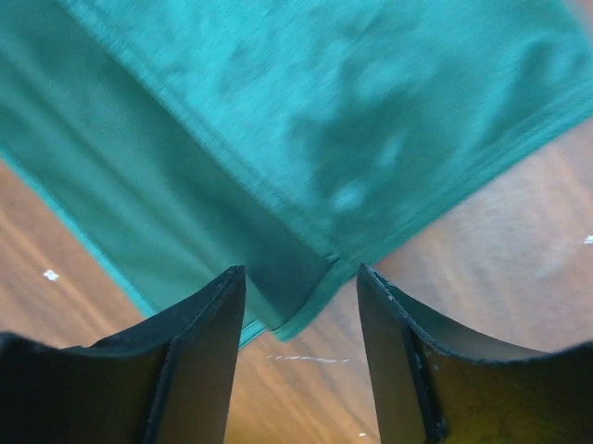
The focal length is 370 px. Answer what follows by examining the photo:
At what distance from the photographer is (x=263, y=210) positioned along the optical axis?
0.577 ft

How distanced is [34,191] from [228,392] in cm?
16.9

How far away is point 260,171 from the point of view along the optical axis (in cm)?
17.0

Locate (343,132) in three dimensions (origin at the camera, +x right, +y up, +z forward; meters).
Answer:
(0.017, 0.041, 0.157)

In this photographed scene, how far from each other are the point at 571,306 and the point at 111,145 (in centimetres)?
23.0

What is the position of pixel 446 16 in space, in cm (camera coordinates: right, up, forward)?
(5.3, 7.9, 13.5)

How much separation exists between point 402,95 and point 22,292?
0.824ft

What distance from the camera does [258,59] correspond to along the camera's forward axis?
0.153 meters

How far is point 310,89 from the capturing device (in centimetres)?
15.3

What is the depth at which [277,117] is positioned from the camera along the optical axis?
16.0cm

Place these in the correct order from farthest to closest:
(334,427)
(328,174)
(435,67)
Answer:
1. (334,427)
2. (328,174)
3. (435,67)

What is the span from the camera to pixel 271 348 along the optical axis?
203 millimetres

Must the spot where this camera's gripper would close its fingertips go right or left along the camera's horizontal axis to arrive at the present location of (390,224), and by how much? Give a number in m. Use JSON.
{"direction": "right", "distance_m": 0.041}

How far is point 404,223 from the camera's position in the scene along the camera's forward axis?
16.4 centimetres

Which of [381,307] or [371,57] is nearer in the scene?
[381,307]

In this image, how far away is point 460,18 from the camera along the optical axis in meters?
0.134

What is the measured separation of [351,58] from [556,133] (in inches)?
3.36

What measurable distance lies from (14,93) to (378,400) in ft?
0.715

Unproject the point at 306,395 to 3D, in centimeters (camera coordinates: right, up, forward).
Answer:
(0.1, -9.7, 20.9)

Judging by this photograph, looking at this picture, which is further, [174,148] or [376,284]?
[174,148]

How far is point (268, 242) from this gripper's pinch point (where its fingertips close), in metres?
0.037

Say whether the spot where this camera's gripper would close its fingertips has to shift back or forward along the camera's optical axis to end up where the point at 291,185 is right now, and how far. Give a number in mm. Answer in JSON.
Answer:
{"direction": "forward", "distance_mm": 20}

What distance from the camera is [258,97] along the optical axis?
15.9 cm

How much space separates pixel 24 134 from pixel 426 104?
0.200 metres

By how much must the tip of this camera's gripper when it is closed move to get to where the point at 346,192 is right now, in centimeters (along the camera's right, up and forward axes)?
(2.1, 3.4, 1.5)

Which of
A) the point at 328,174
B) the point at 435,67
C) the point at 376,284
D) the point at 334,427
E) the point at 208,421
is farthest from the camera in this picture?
the point at 334,427
